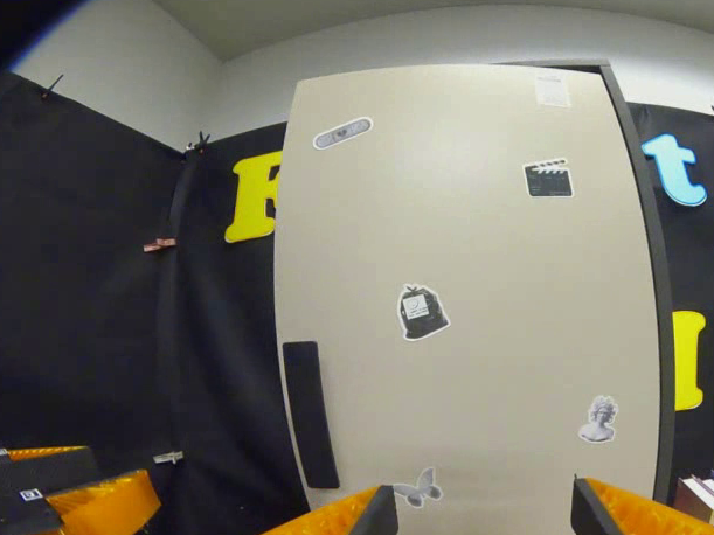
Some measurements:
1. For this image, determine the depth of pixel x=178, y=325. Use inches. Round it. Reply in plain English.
Roughly 34 inches from the viewpoint.
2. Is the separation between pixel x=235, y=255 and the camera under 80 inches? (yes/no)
yes
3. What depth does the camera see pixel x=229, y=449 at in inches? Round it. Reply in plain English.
Roughly 30 inches.
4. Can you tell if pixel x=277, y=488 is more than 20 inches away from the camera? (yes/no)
yes
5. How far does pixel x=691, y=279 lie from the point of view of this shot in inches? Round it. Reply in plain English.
I'd estimate 25 inches.
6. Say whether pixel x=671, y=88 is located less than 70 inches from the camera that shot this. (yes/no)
yes
